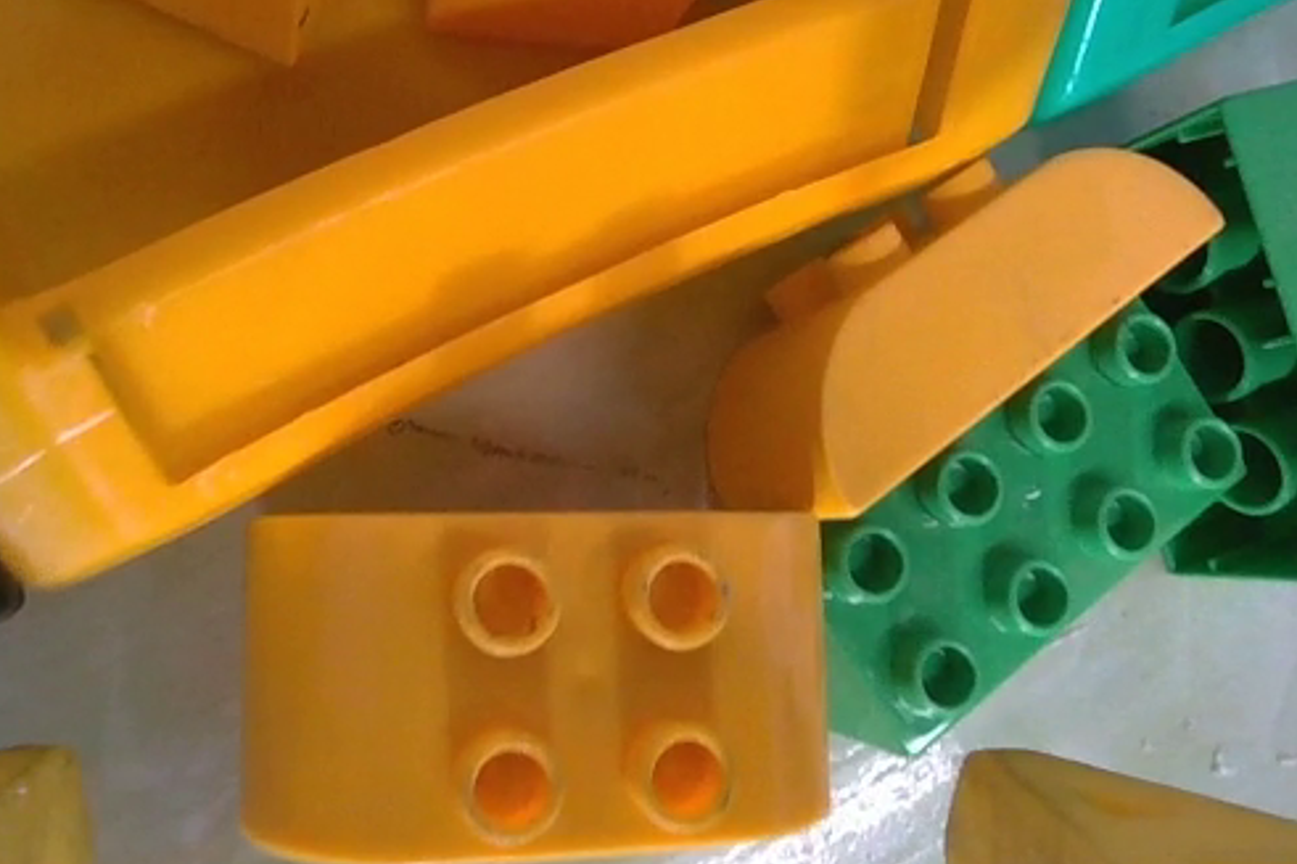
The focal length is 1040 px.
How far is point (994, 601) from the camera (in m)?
0.124
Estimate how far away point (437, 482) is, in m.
0.134
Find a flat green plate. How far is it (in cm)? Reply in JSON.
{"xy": [1007, 545], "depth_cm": 12.8}
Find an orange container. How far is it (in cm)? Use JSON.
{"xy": [532, 284], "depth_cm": 10.2}
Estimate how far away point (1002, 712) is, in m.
0.147
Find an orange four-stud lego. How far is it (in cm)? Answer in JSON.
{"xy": [532, 690], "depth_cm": 9.4}
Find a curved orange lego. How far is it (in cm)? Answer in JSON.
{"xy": [954, 321], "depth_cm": 11.6}
